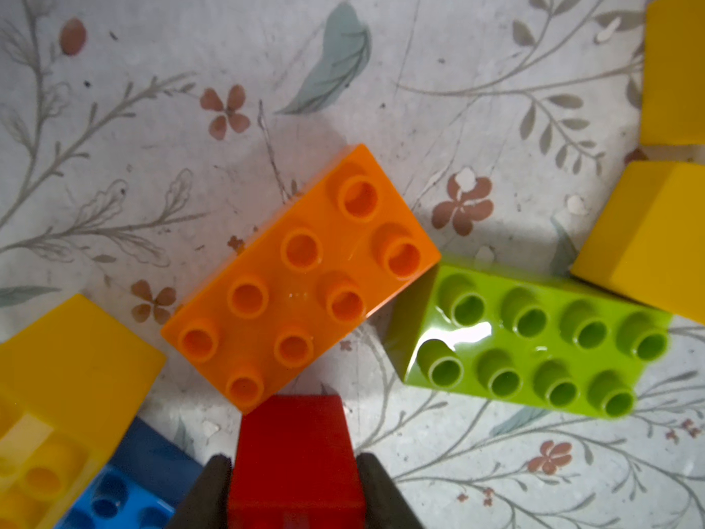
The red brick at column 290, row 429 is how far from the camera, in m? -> Close to 0.092 m.
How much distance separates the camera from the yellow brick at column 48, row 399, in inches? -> Looks like 3.0 in.
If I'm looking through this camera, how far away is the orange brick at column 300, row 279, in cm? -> Depth: 7.8 cm.
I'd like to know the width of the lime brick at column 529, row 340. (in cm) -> I'd estimate 3.2 cm.
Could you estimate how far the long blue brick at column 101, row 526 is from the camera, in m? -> Depth: 0.100 m.
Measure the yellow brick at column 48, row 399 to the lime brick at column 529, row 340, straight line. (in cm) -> Around 11.5 cm, point to point.
